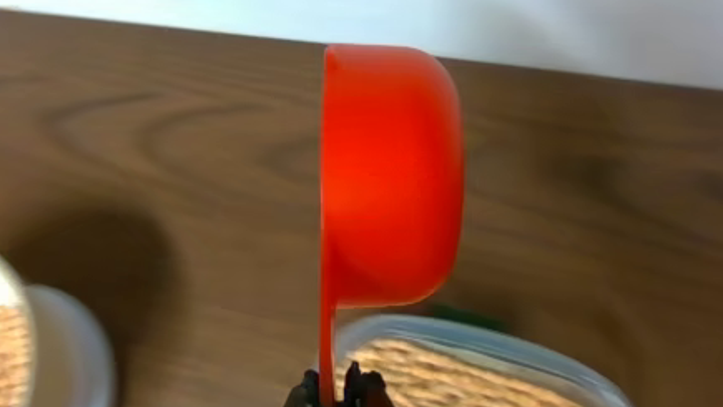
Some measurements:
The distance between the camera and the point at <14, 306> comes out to 12.9 in.
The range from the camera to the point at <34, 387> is 10.1 in.
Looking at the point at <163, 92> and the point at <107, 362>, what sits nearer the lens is the point at <107, 362>.
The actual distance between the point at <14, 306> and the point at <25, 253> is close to 3.1 in.
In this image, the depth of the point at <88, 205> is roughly 15.9 in.
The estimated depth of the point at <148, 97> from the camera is 17.2 in.
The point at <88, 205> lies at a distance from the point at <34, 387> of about 7.1 in.
